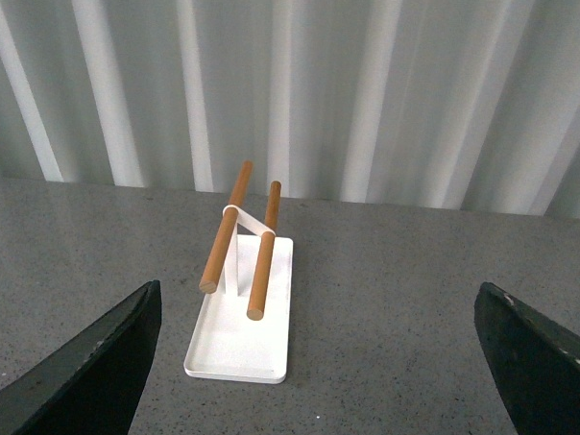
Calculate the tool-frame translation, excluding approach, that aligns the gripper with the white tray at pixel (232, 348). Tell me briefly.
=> It's 6.0 cm left and 26.5 cm down.
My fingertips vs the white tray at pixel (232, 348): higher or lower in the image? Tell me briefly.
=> In the image, the fingertips appear higher than the white tray at pixel (232, 348).
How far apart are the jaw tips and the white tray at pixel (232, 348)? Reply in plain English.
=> Straight-line range from the fingertips to the white tray: 34.6 cm.
